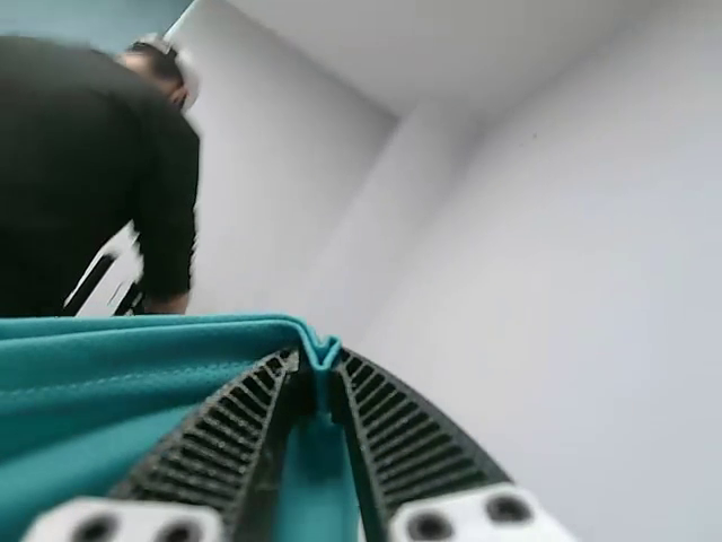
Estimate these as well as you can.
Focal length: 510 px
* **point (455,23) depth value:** 63 in
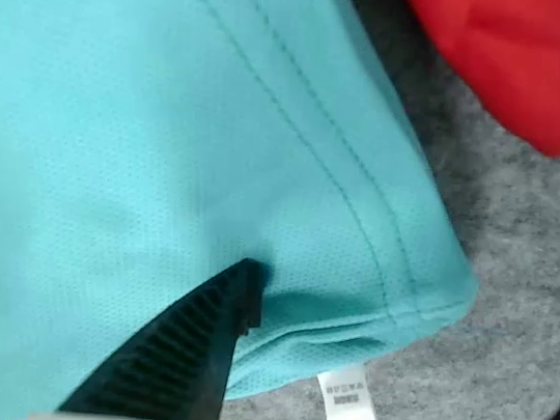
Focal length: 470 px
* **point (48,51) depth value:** 4 in
